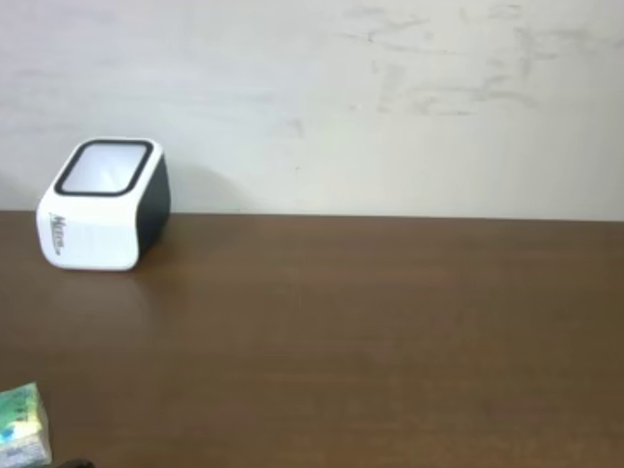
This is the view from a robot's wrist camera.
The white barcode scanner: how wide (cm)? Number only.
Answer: 11.9
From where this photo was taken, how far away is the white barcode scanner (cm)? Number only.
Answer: 48.7
